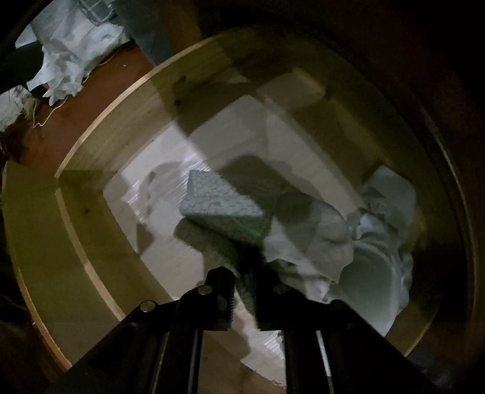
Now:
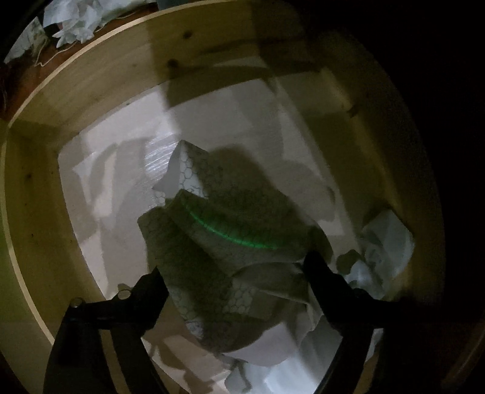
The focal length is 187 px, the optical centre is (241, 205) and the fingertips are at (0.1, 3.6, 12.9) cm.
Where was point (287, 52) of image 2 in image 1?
[260, 64]
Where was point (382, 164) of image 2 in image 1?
[363, 129]
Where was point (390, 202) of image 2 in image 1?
[382, 160]
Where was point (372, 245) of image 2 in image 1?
[376, 199]
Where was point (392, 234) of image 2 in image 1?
[390, 185]
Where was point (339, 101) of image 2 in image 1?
[314, 91]
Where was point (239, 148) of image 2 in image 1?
[246, 151]
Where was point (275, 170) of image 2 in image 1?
[276, 161]
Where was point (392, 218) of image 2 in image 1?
[386, 172]
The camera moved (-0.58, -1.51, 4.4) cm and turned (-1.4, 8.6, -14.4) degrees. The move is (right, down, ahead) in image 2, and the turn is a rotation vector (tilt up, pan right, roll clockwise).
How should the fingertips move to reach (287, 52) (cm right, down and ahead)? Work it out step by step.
Same point in image 1: (260, 64)
Lens distortion: too large to triangulate
Estimated depth ~ 14.2 cm
Right of the camera ~ 4.7 cm
Down from the camera ~ -15.9 cm
From the fingertips = (right, down, depth) - fingertips = (4.7, -15.9, 14.2) - (0.1, 3.6, 12.9) = (4.6, -19.5, 1.3) cm
Between the fingers? no
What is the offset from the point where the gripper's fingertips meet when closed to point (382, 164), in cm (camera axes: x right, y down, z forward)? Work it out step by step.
Same point in image 1: (363, 129)
Lens distortion: noticeable, but triangulation still works here
Without the rotation = (363, 129) rotated by (1.4, -8.6, 14.4) degrees = (341, 157)
Disparity in x = 341 - 382 = -41 px
Pixels from centre = 341 - 241 = 100 px
Depth = (focal length * move right - pixels from centre * move ahead) / disparity = (187 * (-0.58) - 100 * 4.4) / (-41) = (-108.46 - 440) / (-41) = -548.46 / (-41) = 13.4 cm
Right of the camera ~ 13.0 cm
Down from the camera ~ -3.8 cm
From the fingertips = (right, down, depth) - fingertips = (13.0, -3.8, 13.4) - (0.1, 3.6, 12.9) = (12.9, -7.4, 0.5) cm
Between the fingers? no
